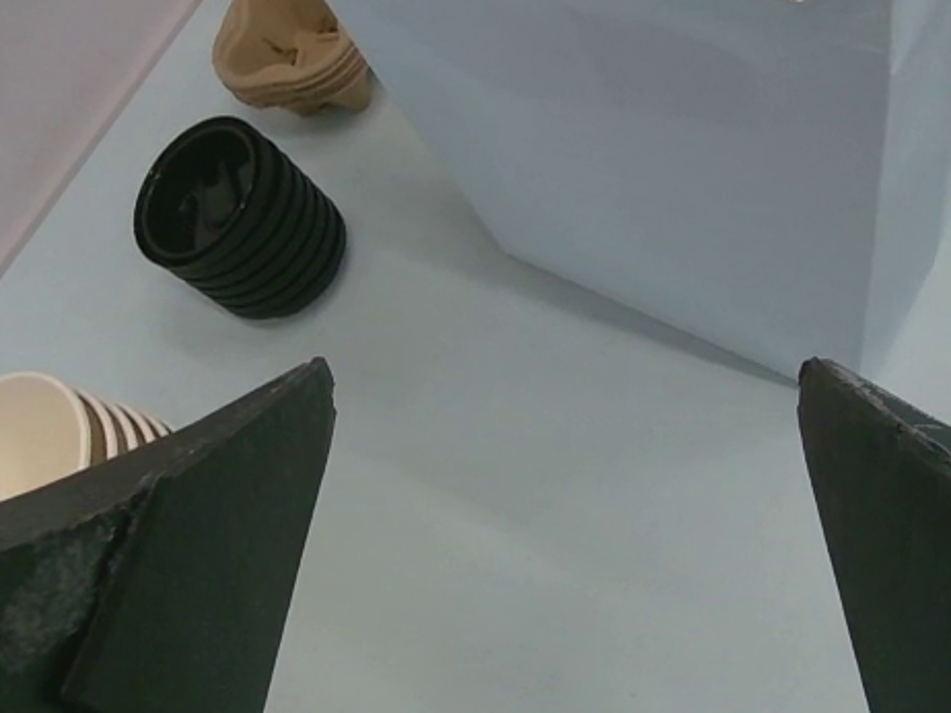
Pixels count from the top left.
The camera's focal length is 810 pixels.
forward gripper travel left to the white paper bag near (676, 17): 75 millimeters
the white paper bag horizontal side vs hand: Right
